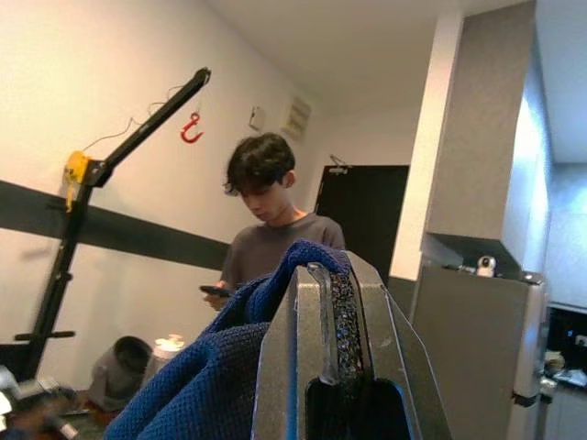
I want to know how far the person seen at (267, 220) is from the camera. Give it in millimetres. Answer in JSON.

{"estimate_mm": 1058}

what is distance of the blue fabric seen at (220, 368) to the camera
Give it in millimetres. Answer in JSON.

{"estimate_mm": 86}

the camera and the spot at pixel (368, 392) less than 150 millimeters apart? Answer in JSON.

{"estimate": true}

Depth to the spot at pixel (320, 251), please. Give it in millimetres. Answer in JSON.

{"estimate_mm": 104}

